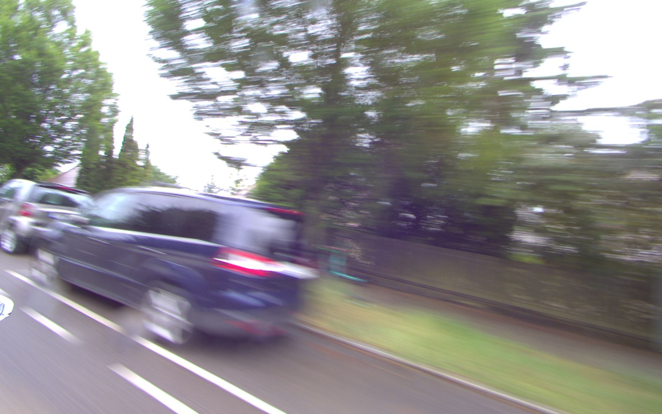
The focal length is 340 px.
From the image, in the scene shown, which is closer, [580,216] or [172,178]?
[580,216]

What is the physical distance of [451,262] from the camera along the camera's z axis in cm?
988

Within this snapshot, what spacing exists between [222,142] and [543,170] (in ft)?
21.9

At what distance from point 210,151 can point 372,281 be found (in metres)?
5.44

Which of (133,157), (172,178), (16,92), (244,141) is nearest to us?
(244,141)

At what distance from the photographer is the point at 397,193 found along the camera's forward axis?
31.1 feet

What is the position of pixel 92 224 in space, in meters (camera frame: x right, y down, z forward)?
(-3.37, 0.11, 4.79)

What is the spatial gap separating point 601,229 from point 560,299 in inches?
64.4

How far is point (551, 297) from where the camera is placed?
8.79 m

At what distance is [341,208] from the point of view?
13.5 meters

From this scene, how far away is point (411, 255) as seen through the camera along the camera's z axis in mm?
10832

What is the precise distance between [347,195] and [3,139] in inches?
490

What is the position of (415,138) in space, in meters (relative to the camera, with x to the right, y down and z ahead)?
(1.17, -1.06, 4.80)

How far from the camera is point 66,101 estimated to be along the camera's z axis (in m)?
13.0

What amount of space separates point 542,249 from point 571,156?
9.29 feet

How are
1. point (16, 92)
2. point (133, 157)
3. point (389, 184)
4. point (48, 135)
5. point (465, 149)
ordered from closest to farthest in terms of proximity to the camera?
point (465, 149)
point (389, 184)
point (16, 92)
point (48, 135)
point (133, 157)

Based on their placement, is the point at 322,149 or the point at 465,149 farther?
the point at 465,149

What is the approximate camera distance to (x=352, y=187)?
12.6 m

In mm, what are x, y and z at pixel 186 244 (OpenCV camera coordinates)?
(-1597, 296, 3725)

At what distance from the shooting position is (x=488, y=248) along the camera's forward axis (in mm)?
8774

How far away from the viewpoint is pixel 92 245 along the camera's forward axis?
4475mm

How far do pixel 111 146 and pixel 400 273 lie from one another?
16404 mm

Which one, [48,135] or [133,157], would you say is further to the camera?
[133,157]
